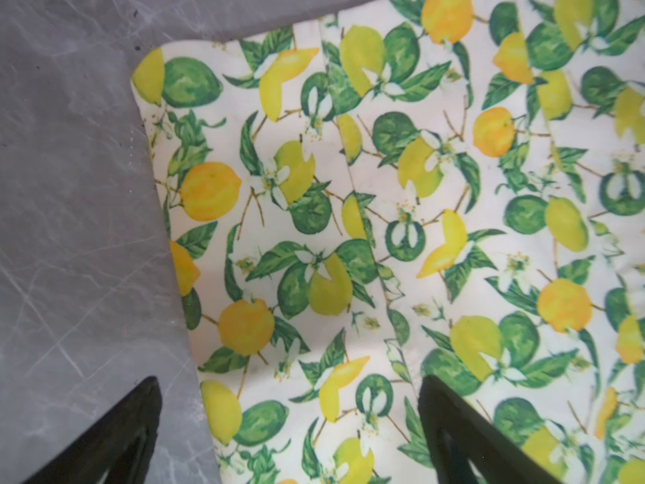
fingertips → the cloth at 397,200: 8.9 centimeters
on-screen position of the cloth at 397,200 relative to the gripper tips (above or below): above
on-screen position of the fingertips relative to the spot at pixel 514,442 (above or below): above
